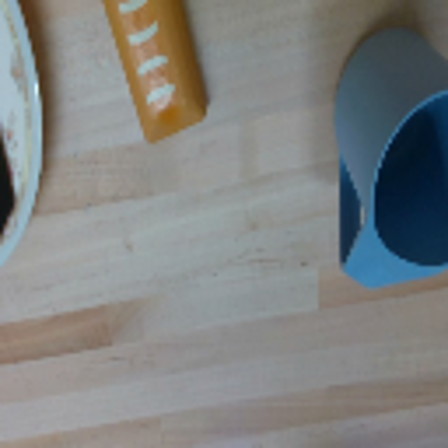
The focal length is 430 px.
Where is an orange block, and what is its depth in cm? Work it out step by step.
Position in the image: (155, 43)
Edge pixels: (128, 72), (195, 53)
Size in pixels = sqrt((195 - 128)^2 + (72 - 53)^2) = 70 px
Real size: about 4.4 cm
Depth = focal length * real size / size in pixels = 430 * 4.4 / 70 = 27.0 cm
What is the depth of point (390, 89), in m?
0.244
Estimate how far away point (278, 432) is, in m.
0.417
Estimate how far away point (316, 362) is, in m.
0.389
